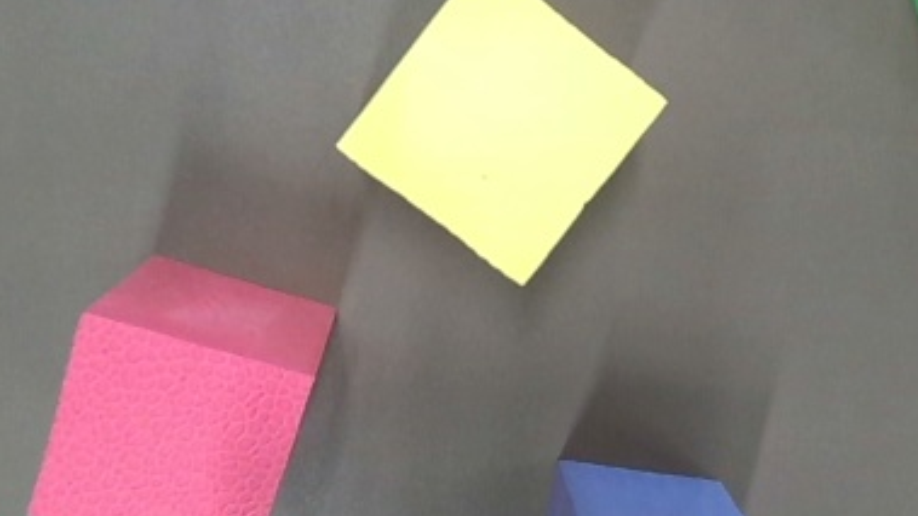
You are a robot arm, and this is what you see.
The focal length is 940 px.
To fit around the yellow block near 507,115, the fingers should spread 2.3 inches.
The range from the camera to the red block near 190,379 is 9.5 inches.
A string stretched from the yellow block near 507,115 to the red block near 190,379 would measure 4.2 inches.
